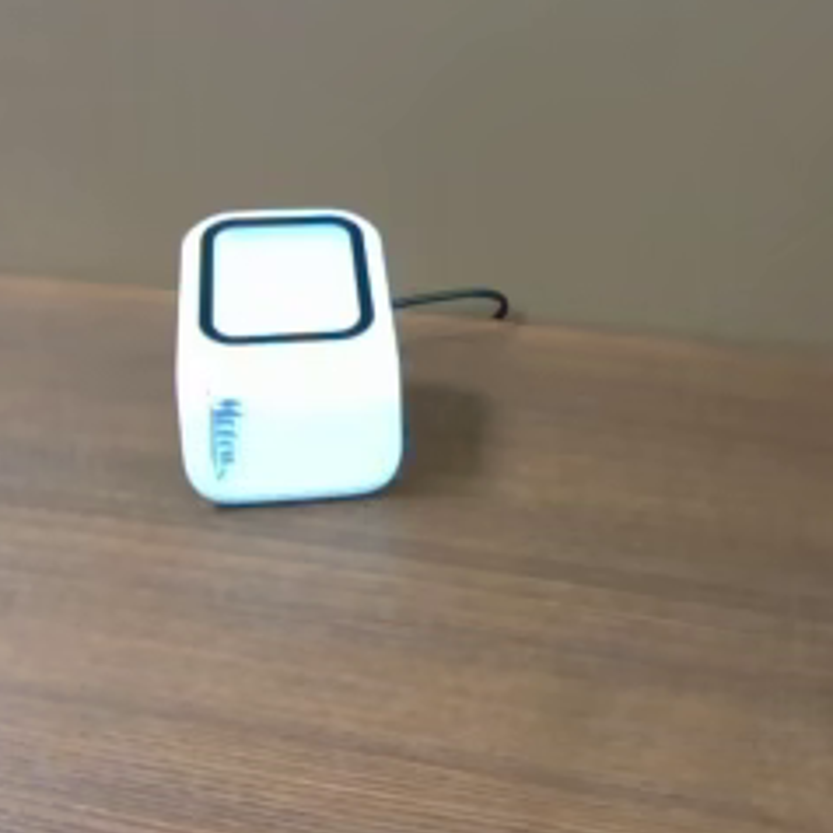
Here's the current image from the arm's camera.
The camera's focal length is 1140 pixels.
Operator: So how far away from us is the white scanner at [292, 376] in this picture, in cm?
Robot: Approximately 45.4 centimetres.
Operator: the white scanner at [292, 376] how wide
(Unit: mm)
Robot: Approximately 88 millimetres.
